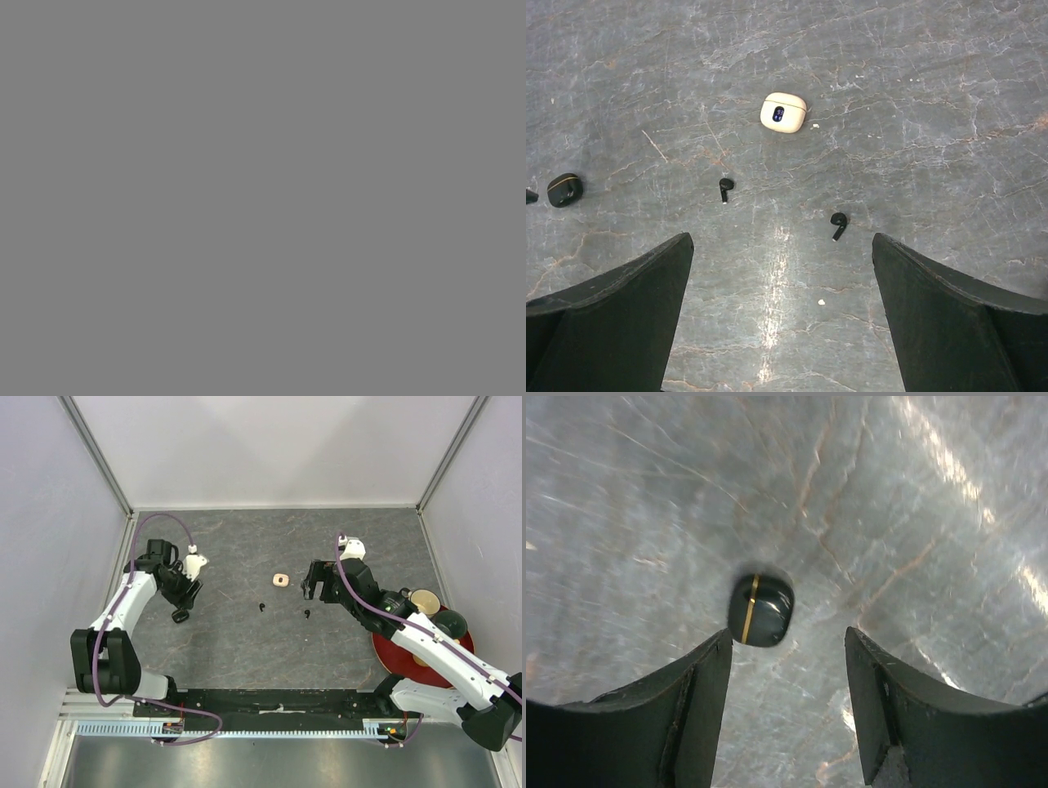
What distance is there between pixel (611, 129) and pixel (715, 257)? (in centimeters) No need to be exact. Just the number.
26
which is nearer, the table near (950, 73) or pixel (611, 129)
table near (950, 73)
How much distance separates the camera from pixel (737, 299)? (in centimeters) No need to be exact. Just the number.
38
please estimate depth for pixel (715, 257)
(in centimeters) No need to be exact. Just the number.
40
